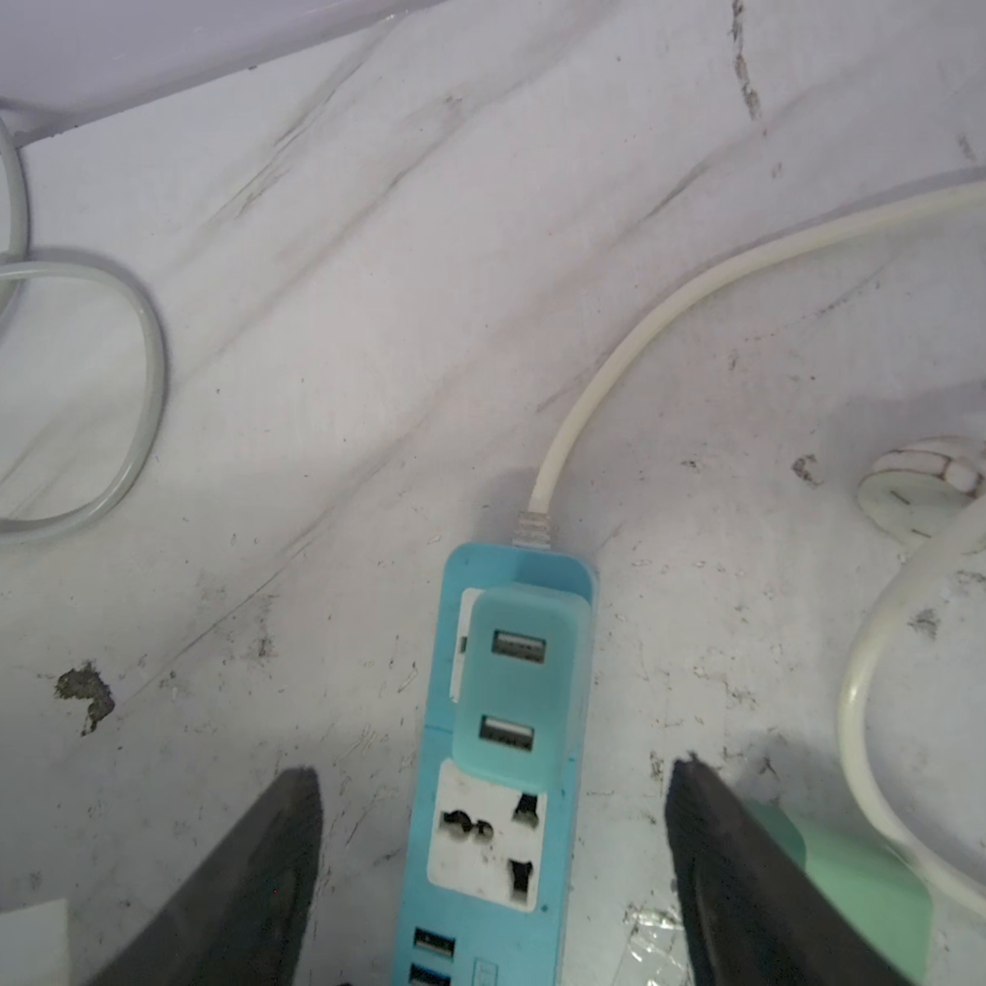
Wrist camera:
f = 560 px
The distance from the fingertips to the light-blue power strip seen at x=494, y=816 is 3.4 inches.
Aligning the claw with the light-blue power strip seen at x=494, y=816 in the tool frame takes 0.1 inches right and 2.9 inches down.
